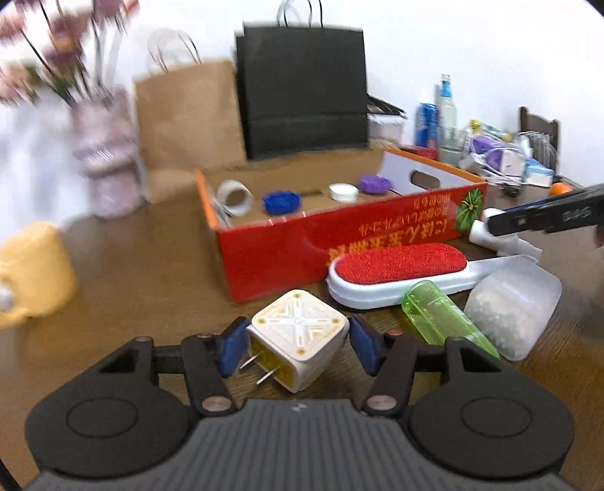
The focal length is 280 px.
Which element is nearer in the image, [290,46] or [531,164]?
[290,46]

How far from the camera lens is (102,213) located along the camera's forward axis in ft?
1.46

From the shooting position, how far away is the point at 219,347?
0.327 feet

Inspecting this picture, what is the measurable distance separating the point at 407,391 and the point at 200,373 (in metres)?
0.06

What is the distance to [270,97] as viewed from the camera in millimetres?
466

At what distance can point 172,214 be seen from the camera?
429 millimetres

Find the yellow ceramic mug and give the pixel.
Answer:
[36,274]

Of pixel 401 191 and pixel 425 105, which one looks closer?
pixel 401 191

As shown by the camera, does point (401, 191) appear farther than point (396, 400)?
Yes

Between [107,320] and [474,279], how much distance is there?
0.34 meters

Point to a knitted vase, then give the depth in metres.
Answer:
[110,151], 0.392 metres

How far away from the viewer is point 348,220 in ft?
0.76

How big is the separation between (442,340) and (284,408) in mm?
134

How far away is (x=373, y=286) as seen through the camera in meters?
0.20

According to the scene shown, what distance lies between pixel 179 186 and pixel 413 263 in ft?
1.50

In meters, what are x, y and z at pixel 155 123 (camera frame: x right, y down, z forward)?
(-0.286, -0.254, 0.459)

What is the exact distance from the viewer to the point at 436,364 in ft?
0.30

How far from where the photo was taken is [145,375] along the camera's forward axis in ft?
0.23

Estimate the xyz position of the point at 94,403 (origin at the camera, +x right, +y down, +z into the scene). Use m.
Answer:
(-0.051, 0.037, 0.048)
